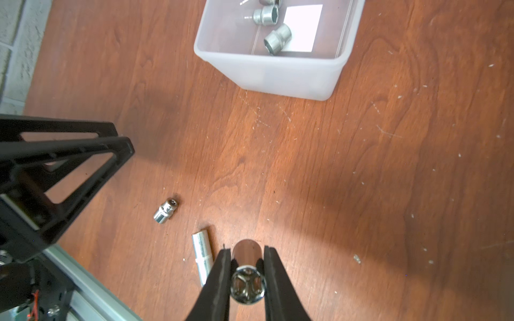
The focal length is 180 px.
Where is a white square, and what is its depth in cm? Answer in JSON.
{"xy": [302, 16], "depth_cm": 18.3}
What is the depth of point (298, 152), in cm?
17.2
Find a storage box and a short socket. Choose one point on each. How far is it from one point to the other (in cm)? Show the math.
Storage box: pixel (302, 75), depth ≈ 12.0 cm
Short socket: pixel (279, 37), depth ≈ 17.8 cm
Offset across the image ≈ 6.0 cm
Depth offset = 17.8 − 12.0 = 5.8 cm
Total distance = √(offset across the image² + depth offset²) = √(6.0² + 5.8²) = 8.3 cm
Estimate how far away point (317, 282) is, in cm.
15.4
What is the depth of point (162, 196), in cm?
23.0
